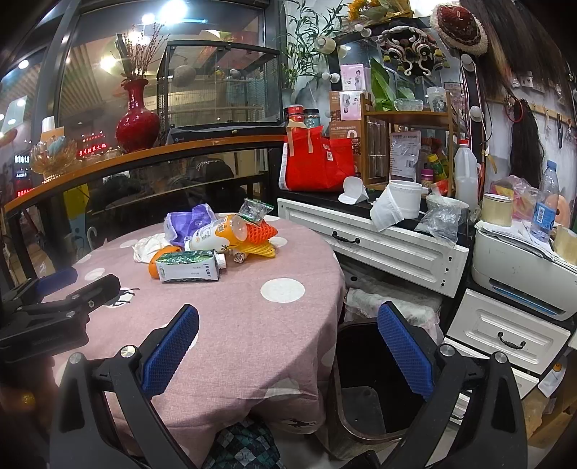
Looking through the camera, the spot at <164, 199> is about 122.8 centimetres away.
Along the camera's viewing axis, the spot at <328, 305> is 31.1 centimetres out.
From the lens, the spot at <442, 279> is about 48.6 centimetres away.
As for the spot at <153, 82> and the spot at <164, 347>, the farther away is the spot at <153, 82>.
